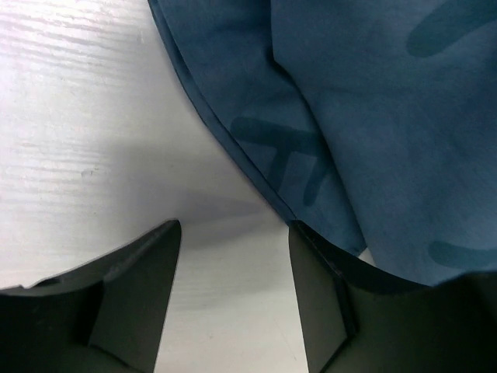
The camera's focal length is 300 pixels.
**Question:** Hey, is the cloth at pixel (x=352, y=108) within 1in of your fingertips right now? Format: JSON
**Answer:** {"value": false}

